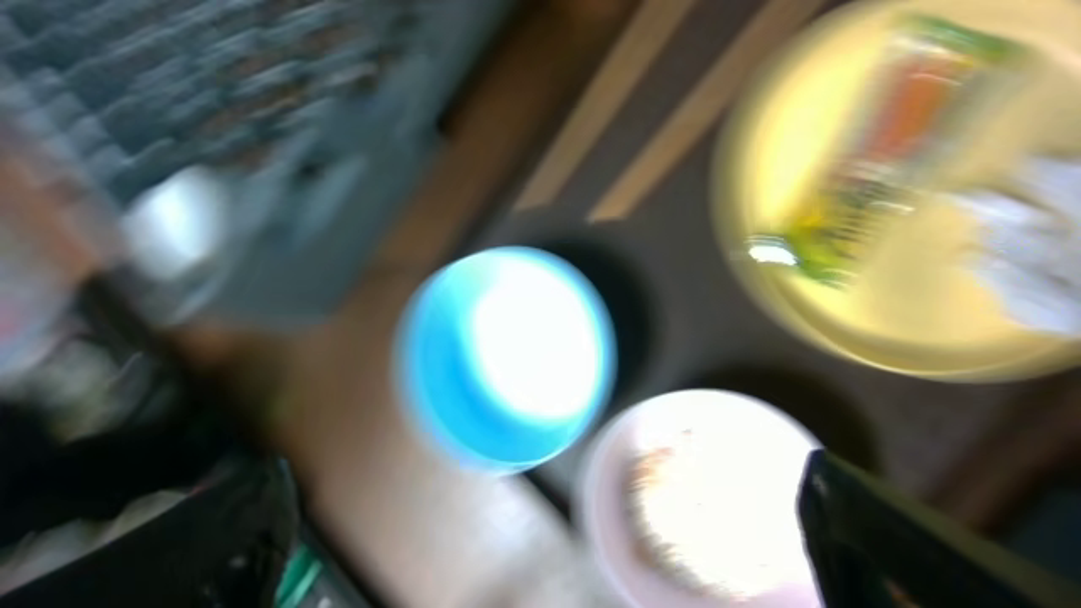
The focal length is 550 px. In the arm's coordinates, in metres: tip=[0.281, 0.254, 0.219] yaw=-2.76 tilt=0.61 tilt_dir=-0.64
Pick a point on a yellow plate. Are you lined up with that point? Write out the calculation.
Yellow plate: pixel (914, 321)
Spot straight below the gripper: (670, 402)
Error right in the picture ≈ 0.116 m
Error up in the picture ≈ 0.041 m
Picture right, in the arm's axes = (cos(yaw), sin(yaw)) = (cos(-2.76), sin(-2.76)) = (-0.928, -0.372)
Picture up, in the arm's axes = (-sin(yaw), cos(yaw)) = (0.372, -0.928)
Move = error right * picture right + error up * picture up = 0.116 * (-0.928, -0.372) + 0.041 * (0.372, -0.928) = (-0.092, -0.081) m
Target = tip + move = (0.281, 0.254) + (-0.092, -0.081) = (0.189, 0.173) m
Distance to move = sqrt((-0.092)^2 + (-0.081)^2) = 0.123 m
Lined up (within 0.02 m)? 0.123 >= 0.02, so no
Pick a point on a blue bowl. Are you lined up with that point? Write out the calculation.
Blue bowl: pixel (504, 357)
Spot straight below the gripper: (670, 402)
Error right in the picture ≈ -0.105 m
Error up in the picture ≈ 0.021 m
Picture right, in the arm's axes = (cos(yaw), sin(yaw)) = (cos(-2.76), sin(-2.76)) = (-0.928, -0.372)
Picture up, in the arm's axes = (-sin(yaw), cos(yaw)) = (0.372, -0.928)
Move = error right * picture right + error up * picture up = -0.105 * (-0.928, -0.372) + 0.021 * (0.372, -0.928) = (0.105, 0.020) m
Target = tip + move = (0.281, 0.254) + (0.105, 0.020) = (0.386, 0.274) m
Distance to move = sqrt(0.105^2 + 0.020^2) = 0.107 m
Lined up (within 0.02 m)? 0.107 >= 0.02, so no
